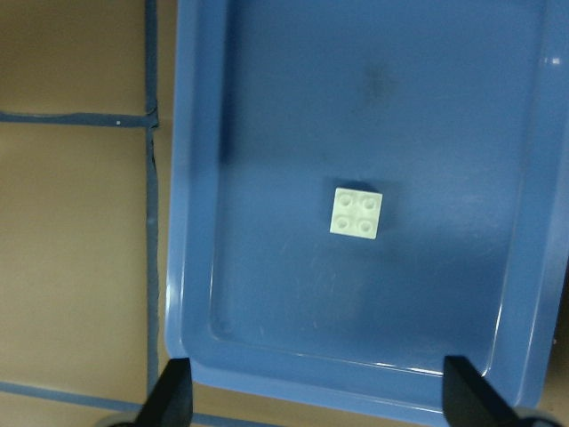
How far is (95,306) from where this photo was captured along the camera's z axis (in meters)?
0.332

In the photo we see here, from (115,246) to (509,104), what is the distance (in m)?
0.294

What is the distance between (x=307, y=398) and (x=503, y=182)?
194mm

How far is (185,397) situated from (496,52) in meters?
0.257

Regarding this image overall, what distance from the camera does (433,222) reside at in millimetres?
283

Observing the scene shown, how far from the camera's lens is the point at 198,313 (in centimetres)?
31.1

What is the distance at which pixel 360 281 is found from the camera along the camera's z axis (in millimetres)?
297

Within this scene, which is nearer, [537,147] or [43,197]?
[537,147]

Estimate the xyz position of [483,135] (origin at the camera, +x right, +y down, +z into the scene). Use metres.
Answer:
(0.123, -0.049, 0.267)

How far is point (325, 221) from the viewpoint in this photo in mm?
290

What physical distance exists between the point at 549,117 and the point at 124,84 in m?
0.279

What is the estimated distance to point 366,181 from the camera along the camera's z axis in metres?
0.281

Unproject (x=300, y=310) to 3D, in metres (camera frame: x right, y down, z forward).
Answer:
(0.007, 0.073, 0.307)

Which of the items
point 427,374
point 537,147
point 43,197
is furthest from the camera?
point 43,197

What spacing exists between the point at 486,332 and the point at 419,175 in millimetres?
122

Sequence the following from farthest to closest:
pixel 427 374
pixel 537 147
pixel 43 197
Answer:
pixel 43 197, pixel 427 374, pixel 537 147

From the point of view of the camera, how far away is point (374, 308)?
30.0cm

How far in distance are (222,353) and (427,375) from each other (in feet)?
0.485

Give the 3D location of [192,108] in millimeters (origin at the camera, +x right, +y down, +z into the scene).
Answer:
(-66, -69, 278)

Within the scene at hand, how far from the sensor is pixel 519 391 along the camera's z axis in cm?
26.7

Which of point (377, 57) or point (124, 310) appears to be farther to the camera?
point (124, 310)

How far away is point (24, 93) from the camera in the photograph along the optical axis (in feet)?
0.996

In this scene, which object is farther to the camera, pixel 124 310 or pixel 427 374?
pixel 124 310
